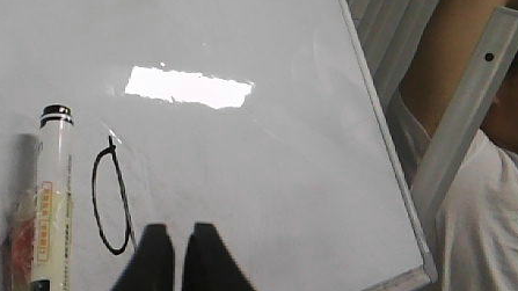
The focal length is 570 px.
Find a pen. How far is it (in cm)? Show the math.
Location: (49, 217)
Edges: (34, 235), (70, 237)
Apparent size = sqrt((70 - 34)^2 + (237 - 235)^2) = 36 px
Real size: about 1.5 cm
Depth = focal length * real size / apparent size = 570 * 1.5 / 36 = 23.8 cm
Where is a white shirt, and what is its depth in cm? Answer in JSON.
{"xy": [494, 195], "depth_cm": 80.9}
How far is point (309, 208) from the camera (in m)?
0.468
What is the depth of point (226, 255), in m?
0.098
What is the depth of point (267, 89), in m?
0.488
